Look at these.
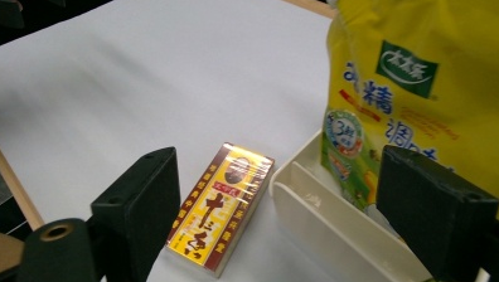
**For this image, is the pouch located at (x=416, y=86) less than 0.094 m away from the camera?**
No

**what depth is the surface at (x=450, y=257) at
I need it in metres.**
0.066

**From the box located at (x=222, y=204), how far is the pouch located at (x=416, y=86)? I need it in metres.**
0.185

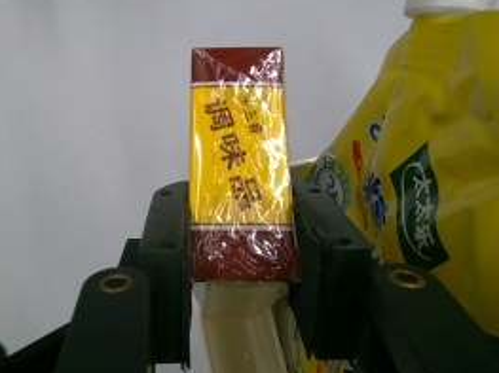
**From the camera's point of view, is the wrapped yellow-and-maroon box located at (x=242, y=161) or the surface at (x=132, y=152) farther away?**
surface at (x=132, y=152)

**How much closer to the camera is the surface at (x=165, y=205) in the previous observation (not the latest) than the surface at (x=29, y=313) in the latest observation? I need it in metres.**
0.155

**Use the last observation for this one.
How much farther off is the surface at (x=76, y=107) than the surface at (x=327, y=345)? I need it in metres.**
0.201

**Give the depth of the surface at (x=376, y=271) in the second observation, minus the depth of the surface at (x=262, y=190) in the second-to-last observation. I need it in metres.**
-0.202

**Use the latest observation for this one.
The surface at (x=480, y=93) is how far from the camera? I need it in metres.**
0.091

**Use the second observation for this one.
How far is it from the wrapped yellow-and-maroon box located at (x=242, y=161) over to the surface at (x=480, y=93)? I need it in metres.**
0.051

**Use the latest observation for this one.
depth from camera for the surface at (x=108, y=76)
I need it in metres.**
0.293

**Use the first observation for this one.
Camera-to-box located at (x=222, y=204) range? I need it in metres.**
0.255

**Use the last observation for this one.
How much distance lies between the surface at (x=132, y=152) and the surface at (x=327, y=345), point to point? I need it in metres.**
0.228

